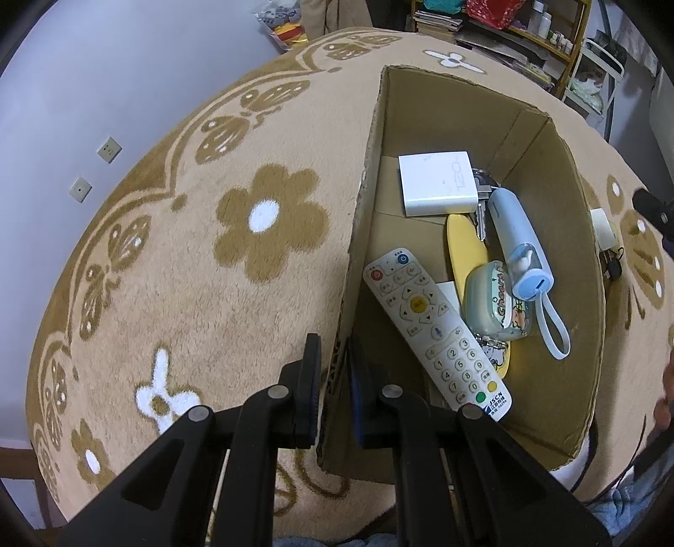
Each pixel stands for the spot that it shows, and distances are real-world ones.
dist pixel (271, 79) to pixel (134, 271): 35.5 centimetres
estimated depth of pixel (134, 271): 23.1 centimetres
pixel (454, 345) → pixel (487, 387) length: 3.9 centimetres
camera depth of pixel (490, 152): 18.4 centimetres
z offset pixel (271, 79) from pixel (487, 387): 19.1 centimetres
